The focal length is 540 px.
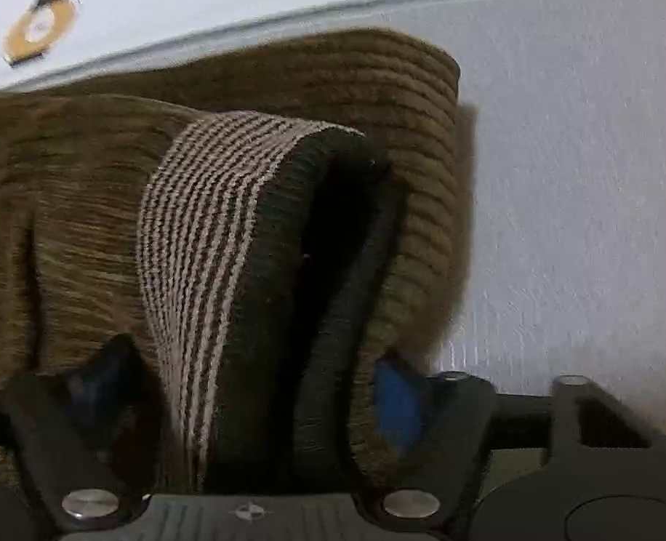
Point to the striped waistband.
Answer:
[215, 241]

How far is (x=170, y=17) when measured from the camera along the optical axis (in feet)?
0.844

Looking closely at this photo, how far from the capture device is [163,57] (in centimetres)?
25.0

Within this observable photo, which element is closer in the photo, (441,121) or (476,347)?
(441,121)

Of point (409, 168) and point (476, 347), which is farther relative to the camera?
point (476, 347)

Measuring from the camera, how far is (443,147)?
0.470ft

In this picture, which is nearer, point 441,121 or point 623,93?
point 441,121

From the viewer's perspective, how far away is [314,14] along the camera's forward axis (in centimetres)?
23.6

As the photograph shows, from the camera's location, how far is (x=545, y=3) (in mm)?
210

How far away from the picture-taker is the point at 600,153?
0.191 meters

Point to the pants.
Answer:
[25,197]

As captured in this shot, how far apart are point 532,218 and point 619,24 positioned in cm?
10.4

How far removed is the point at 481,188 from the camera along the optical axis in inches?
7.83

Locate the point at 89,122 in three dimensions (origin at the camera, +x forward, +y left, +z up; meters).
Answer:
(0.158, 0.078, 0.047)

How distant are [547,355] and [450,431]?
115 mm

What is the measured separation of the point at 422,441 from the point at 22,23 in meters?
0.360

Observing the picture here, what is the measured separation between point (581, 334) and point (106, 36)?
0.279 metres

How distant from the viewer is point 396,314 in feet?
0.434

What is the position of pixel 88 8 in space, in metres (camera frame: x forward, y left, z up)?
(0.277, 0.145, 0.159)
